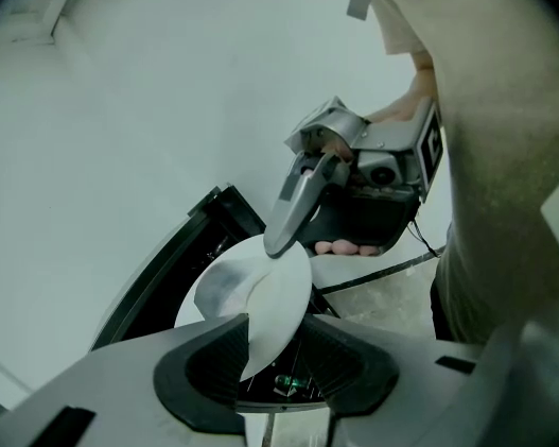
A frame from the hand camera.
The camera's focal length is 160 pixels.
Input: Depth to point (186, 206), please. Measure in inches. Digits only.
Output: 28.9
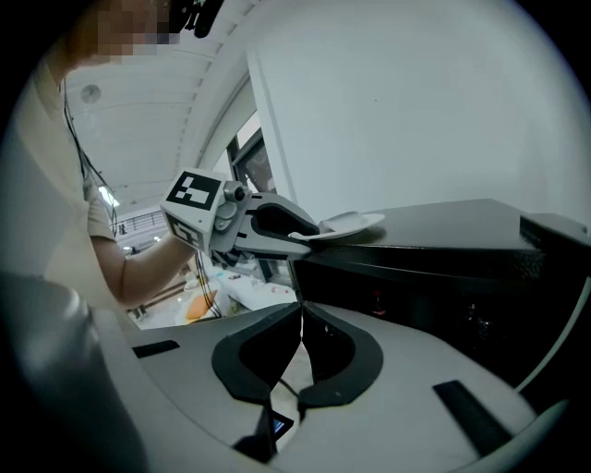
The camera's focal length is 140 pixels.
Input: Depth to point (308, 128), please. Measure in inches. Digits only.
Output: 20.5
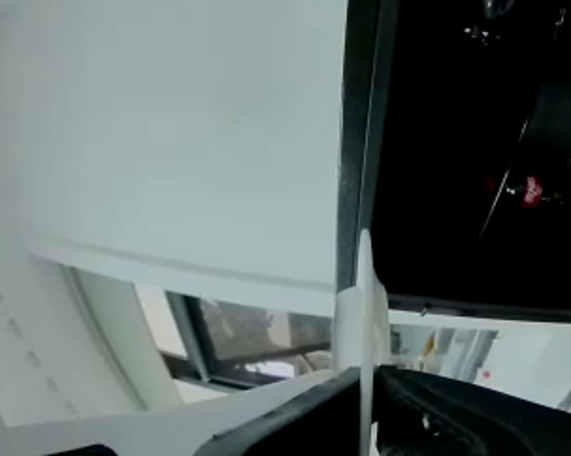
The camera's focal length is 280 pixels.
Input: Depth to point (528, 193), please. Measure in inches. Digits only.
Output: 13.3
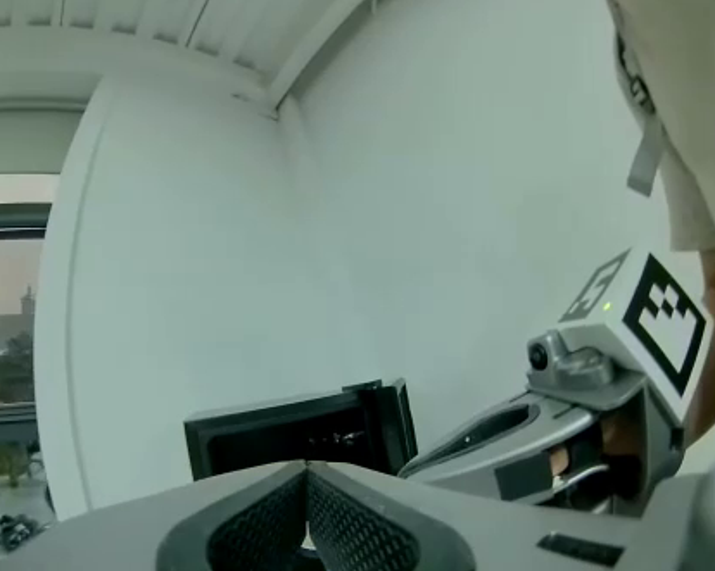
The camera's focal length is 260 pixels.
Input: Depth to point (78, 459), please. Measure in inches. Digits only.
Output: 12.0
